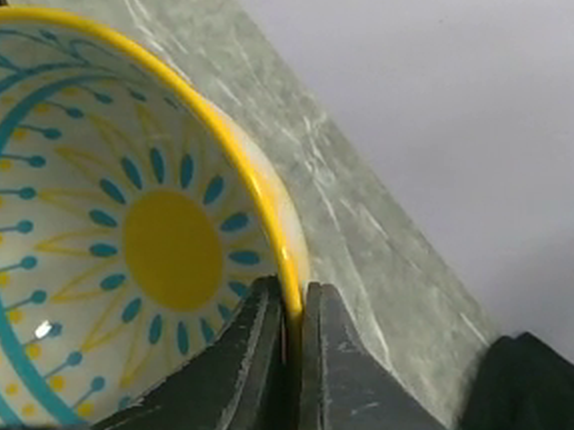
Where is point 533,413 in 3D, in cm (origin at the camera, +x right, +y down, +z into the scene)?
(15.7, 12.6, 49.0)

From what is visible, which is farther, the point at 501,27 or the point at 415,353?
the point at 501,27

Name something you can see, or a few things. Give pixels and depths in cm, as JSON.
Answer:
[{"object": "patterned bowl", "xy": [77, 223], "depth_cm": 20.2}]

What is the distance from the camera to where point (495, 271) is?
618 millimetres

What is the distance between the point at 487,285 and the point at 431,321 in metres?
0.128

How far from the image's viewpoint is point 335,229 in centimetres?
48.9

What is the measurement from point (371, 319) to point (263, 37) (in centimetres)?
24.2

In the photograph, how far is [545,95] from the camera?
564 millimetres

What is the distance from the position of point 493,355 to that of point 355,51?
250 mm

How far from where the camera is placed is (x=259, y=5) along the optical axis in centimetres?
62.0

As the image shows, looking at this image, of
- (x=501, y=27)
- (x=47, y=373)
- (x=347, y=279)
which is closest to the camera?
(x=47, y=373)

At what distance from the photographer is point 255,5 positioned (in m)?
0.621

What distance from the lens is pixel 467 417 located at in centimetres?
45.6

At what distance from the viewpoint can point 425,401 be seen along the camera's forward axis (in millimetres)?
447

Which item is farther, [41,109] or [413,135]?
[413,135]

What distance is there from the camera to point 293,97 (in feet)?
1.844

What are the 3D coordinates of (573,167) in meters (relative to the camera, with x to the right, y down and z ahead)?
(0.214, -0.036, 0.572)

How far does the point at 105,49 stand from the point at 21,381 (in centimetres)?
9.2
